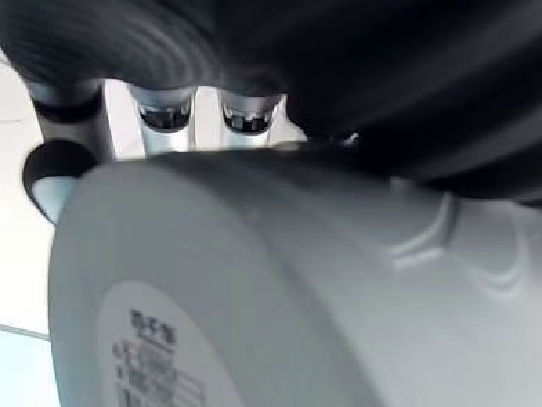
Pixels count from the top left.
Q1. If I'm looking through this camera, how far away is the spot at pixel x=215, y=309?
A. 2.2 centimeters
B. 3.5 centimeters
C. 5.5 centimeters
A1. C

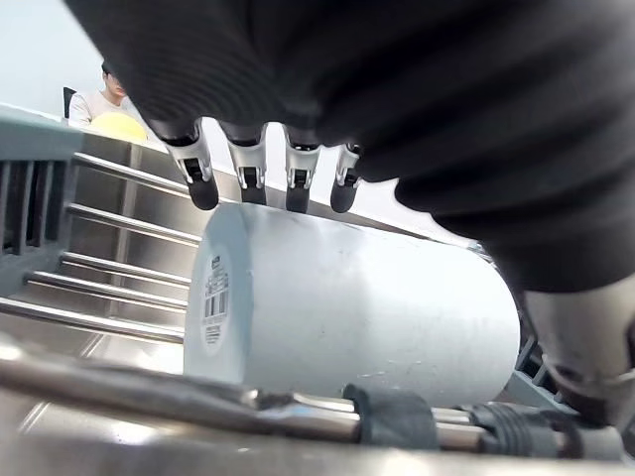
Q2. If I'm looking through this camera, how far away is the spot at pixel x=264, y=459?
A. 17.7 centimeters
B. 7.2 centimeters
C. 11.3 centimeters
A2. B

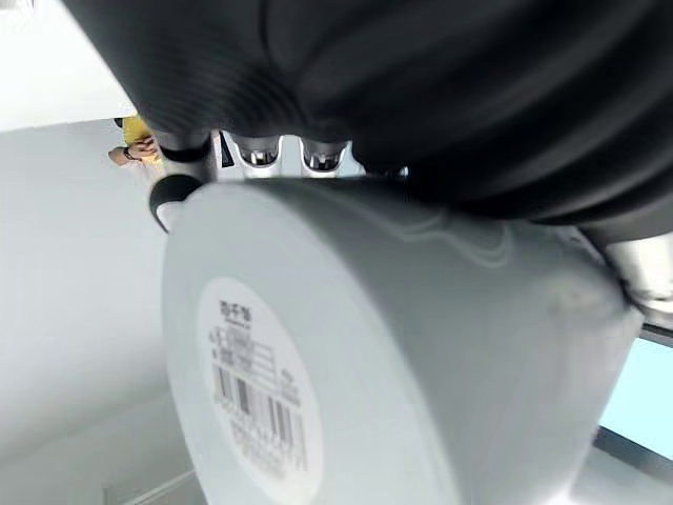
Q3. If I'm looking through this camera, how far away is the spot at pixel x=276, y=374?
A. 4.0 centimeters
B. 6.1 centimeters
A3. B

